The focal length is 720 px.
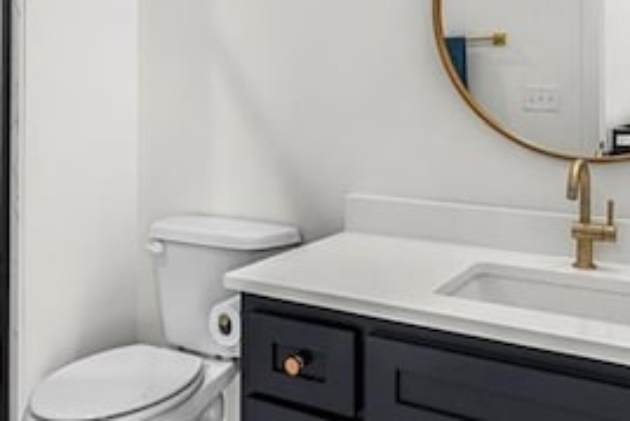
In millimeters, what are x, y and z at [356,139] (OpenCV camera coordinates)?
(115, -201, 1993)

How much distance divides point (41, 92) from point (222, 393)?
39.3 inches

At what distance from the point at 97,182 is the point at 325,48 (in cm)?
86

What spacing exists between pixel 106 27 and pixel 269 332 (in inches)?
49.1

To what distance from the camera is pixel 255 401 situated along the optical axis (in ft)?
5.16

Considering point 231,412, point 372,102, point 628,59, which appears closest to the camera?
point 628,59

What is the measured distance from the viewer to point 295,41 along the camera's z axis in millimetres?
2042

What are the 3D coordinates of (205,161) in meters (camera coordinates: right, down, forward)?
(-0.34, -0.16, 2.27)

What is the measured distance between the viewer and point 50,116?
2138 mm

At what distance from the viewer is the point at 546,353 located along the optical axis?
1225 millimetres

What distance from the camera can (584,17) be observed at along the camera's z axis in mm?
1604

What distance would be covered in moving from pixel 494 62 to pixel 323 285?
71 cm

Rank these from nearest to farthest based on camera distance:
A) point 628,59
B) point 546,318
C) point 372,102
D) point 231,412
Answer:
point 546,318 → point 628,59 → point 372,102 → point 231,412

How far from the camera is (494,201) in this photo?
181cm

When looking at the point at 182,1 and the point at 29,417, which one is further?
the point at 182,1

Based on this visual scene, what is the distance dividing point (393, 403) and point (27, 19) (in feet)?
4.84

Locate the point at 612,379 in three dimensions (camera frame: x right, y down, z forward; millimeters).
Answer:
(465, 257, 1167)

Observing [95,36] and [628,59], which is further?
[95,36]

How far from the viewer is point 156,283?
2387 mm

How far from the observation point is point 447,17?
70.1 inches

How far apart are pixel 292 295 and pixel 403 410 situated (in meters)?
0.30

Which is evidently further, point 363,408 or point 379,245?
point 379,245

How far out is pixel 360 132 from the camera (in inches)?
78.1
